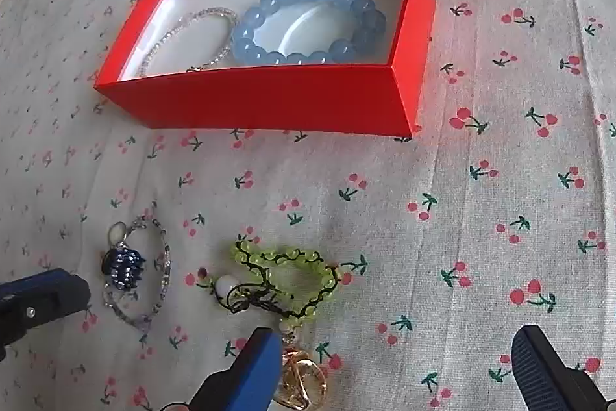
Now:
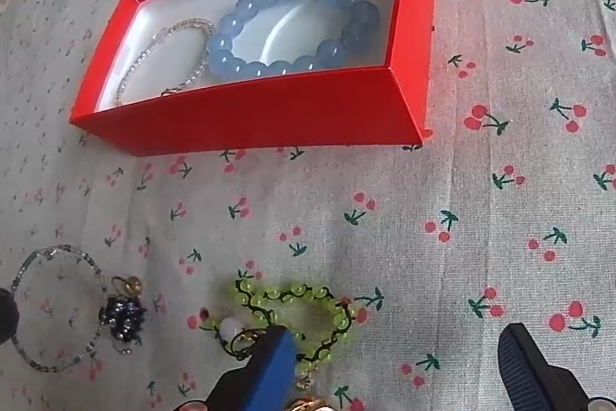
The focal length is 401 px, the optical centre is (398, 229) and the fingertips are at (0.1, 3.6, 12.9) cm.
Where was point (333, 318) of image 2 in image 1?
[321, 279]
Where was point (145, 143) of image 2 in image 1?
[162, 115]
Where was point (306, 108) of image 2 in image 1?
[315, 95]
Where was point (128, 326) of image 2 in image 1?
[127, 275]
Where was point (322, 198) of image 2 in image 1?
[320, 176]
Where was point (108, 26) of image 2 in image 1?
[137, 5]
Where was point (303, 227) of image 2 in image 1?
[301, 200]
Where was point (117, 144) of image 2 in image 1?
[134, 113]
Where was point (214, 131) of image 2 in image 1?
[230, 109]
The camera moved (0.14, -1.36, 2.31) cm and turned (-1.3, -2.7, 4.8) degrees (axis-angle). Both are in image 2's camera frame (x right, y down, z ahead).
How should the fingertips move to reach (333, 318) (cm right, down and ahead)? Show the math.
In image 1: (321, 279)
Lens distortion: small
With the camera's turn undone = (321, 279) rotated by (1.3, 2.7, -4.8) degrees = (345, 275)
Shift in y = 275 - 318 = -43 px
Pixels from centre = 275 - 229 = 46 px
Depth = (focal length · move down - pixels from centre · move ahead) / shift = (401 · (-1.36) - 46 · 2.31) / (-43) = (-545.36 - 106.26) / (-43) = -651.62 / (-43) = 15.2 cm
Right of the camera = (x - centre x) · depth / focal length = (333 - 398) · 15.2 / 401 = -2.5 cm
Down from the camera = (y - centre y) · depth / focal length = (318 - 229) · 15.2 / 401 = 3.4 cm
From the fingertips = (right, down, depth) - fingertips = (-2.5, 3.4, 15.2) - (0.1, 3.6, 12.9) = (-2.6, -0.2, 2.3) cm
If I closed now, would that point be between the fingertips? no
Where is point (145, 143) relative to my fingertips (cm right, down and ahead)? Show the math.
In image 1: (162, 115)
Lens distortion: large, but it mostly cancels out here
With the camera's turn undone = (162, 115) rotated by (1.3, 2.7, -4.8) degrees = (177, 127)
Shift in x = 177 - 145 = 32 px
Pixels from centre = 177 - 398 = -221 px
Depth = (focal length · move right - pixels from centre · move ahead) / shift = (401 · 0.14 - (-221) · 2.31) / 32 = (56.14 - (-510.51)) / 32 = 566.65 / 32 = 17.7 cm
Right of the camera ≈ -13.3 cm
Down from the camera ≈ -4.5 cm
From the fingertips = (right, down, depth) - fingertips = (-13.3, -4.5, 17.7) - (0.1, 3.6, 12.9) = (-13.4, -8.1, 4.8) cm
If I closed now, would that point be between the fingertips? no
